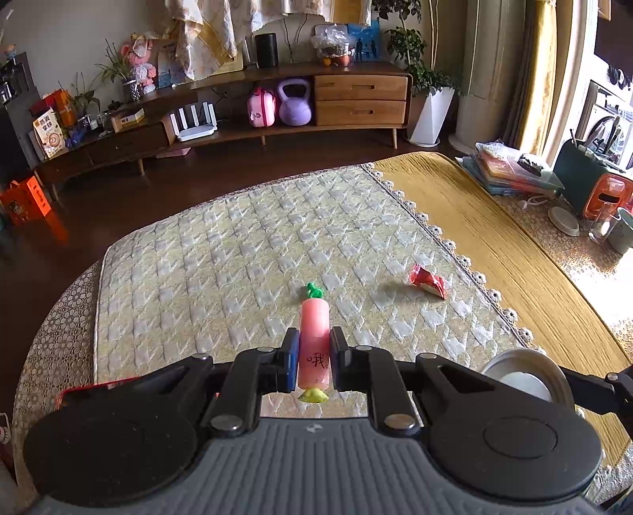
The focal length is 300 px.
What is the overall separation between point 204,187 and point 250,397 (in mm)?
1522

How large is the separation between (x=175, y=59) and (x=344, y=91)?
1.012m

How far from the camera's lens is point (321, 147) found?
5.297ft

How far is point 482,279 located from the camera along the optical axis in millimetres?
361

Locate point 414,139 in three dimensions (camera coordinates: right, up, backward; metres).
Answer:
(0.605, 0.746, -1.588)

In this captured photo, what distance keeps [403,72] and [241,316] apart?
60.78 inches

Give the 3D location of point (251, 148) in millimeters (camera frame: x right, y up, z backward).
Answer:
(-376, 700, -1672)

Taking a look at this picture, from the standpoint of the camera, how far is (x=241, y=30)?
3.868 feet

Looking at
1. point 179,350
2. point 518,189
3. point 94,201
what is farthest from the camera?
point 94,201

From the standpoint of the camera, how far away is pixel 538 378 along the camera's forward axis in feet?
0.364

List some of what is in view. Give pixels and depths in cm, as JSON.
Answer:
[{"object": "tabletop", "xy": [495, 222], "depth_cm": 44.0}, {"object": "red wrapper", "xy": [427, 281], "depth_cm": 33.9}, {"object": "quilted cloth", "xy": [222, 254], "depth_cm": 41.4}, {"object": "pink tube", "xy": [315, 337], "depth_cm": 14.4}]

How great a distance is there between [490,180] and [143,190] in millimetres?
1671

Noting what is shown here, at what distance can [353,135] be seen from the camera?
1684 millimetres

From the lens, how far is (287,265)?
395mm

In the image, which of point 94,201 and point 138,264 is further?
point 94,201

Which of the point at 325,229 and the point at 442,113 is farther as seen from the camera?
the point at 442,113

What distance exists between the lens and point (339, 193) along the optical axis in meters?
0.499

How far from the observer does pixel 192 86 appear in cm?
131.6
